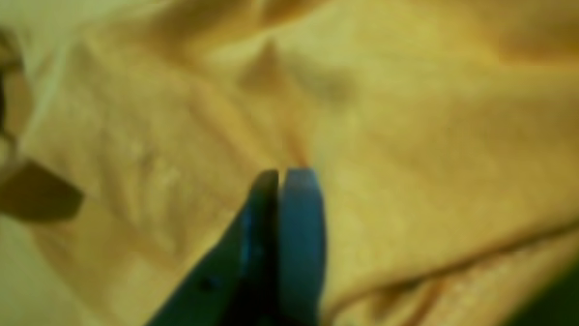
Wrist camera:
When pixel column 225, row 251 and pixel column 110, row 215 are compared by camera distance, the farther is pixel column 110, row 215.
Comparing pixel column 316, row 256 with pixel column 132, row 251, the nearer to the camera is pixel column 316, row 256.
The camera sees pixel column 59, row 217 at a depth of 0.17 m.
Pixel column 110, row 215 and pixel column 316, row 256 are 0.09 m apart.
